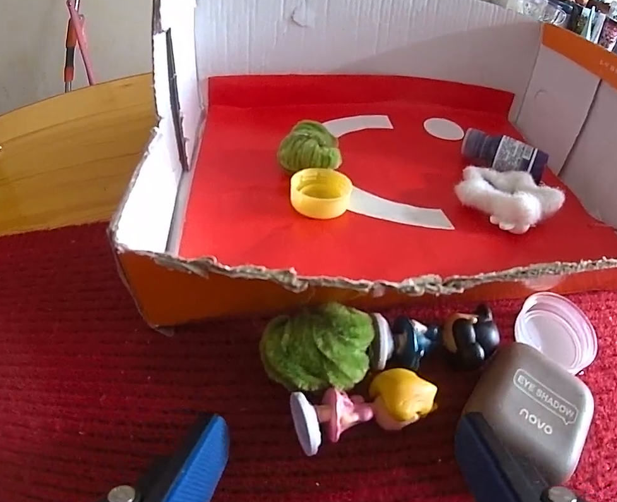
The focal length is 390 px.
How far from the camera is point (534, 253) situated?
0.177 metres

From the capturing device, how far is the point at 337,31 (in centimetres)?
25.8

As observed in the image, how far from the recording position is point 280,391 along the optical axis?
0.426 feet

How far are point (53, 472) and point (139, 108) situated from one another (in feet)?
0.994

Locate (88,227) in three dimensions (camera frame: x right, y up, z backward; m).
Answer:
(-0.122, 0.017, -0.190)

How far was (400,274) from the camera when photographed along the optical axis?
0.528 ft

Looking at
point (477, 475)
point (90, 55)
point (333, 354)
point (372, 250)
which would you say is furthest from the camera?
point (90, 55)

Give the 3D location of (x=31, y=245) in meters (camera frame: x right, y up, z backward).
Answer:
(-0.159, 0.011, -0.182)

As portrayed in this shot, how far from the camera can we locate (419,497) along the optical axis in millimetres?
103

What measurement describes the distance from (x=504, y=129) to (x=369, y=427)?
27.8cm

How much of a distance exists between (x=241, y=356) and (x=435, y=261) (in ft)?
0.308

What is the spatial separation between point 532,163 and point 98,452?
0.274 m

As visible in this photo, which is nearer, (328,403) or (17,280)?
(328,403)

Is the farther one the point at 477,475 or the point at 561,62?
the point at 561,62

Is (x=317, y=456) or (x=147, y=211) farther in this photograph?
(x=147, y=211)

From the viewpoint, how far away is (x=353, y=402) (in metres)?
0.117

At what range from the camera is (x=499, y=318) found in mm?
155

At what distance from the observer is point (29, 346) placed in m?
0.137

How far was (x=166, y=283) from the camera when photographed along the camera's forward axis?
0.394 ft

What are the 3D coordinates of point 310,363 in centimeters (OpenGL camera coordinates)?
(0.0, -3.4, -11.3)

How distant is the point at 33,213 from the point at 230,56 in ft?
0.570

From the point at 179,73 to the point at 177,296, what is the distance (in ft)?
0.457

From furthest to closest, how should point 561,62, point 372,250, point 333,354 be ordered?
point 561,62 → point 372,250 → point 333,354
